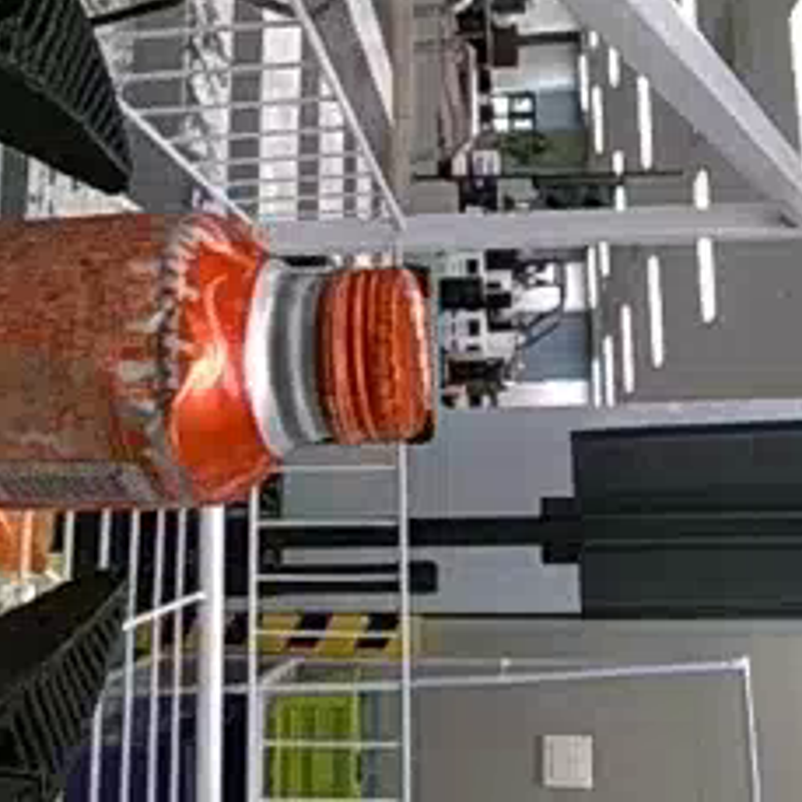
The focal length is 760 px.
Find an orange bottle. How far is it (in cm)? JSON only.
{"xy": [78, 362], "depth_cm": 14.0}
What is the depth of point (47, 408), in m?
0.142
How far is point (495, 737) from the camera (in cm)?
190.6
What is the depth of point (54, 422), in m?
0.142
